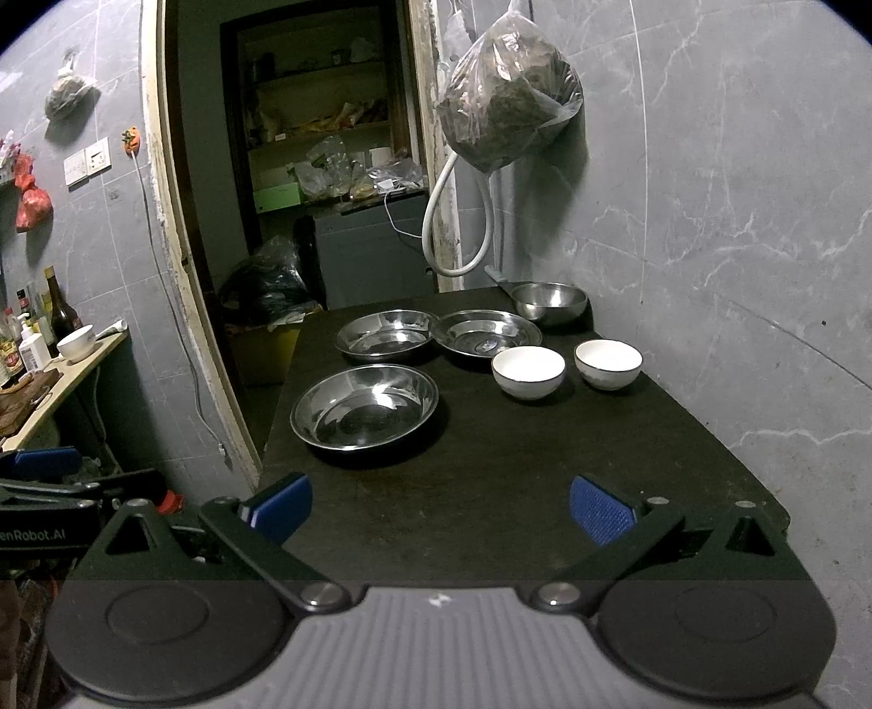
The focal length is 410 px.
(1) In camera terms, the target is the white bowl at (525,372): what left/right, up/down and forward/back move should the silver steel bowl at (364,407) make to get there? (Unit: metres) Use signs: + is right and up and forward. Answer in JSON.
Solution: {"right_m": 0.190, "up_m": 0.041, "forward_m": 0.011}
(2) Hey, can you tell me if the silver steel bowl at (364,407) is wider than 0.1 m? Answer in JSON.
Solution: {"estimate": true}
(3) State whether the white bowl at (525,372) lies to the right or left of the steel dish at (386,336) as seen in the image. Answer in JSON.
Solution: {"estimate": "right"}
